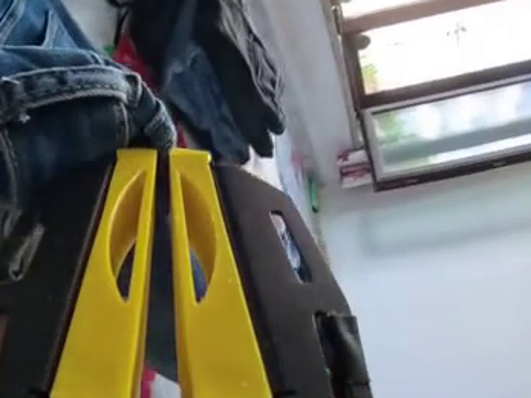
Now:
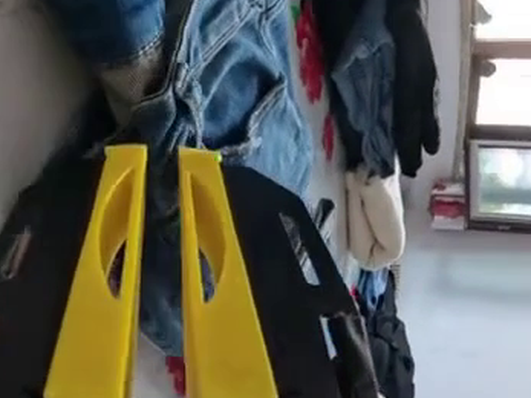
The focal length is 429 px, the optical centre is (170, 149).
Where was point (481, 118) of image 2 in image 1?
[368, 88]
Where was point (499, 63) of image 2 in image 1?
[372, 34]
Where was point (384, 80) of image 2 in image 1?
[212, 84]
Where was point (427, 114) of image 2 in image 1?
[256, 103]
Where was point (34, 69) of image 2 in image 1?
out of view
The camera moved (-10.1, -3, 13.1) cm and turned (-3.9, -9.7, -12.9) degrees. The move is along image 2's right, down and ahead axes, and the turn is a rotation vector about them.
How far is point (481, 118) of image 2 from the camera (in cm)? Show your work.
Same point in image 1: (368, 88)
Lens distortion: too large to triangulate
Estimated depth ≈ 204.3 cm
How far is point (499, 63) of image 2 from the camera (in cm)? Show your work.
Same point in image 1: (372, 34)
Lens distortion: too large to triangulate
Estimated depth ≈ 183.3 cm
